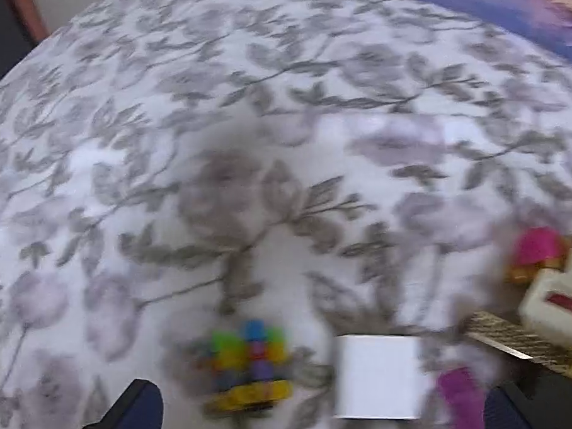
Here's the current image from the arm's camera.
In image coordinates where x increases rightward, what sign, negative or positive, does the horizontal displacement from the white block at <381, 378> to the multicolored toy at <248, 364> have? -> negative
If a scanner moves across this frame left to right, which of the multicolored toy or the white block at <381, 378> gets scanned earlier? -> the multicolored toy
